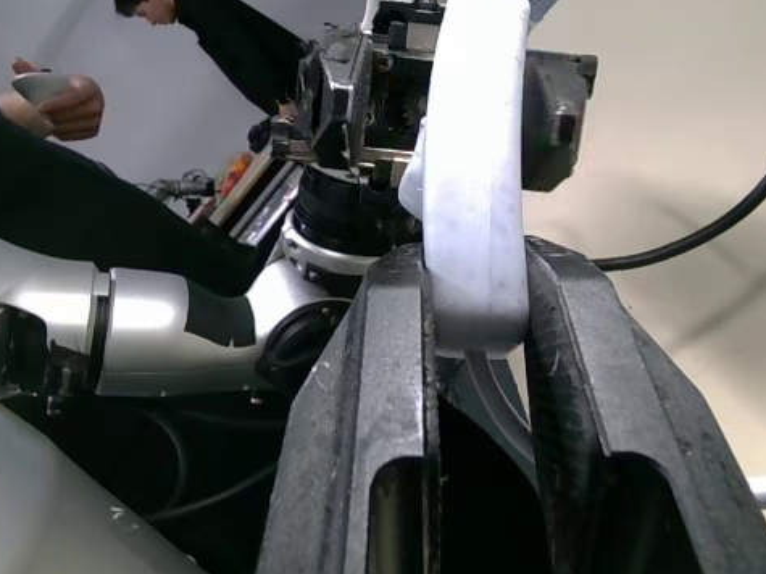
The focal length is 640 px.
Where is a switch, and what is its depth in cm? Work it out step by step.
Position in the image: (474, 162)
Endpoints: (423, 168), (520, 168)
Apparent size = 520 - 423 = 97 px
True size ~ 1.3 cm
Distance = focal length * true size / apparent size = 640 * 1.3 / 97 = 8.6 cm
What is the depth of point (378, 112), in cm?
17.8
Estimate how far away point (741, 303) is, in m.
0.266
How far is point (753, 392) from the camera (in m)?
0.239
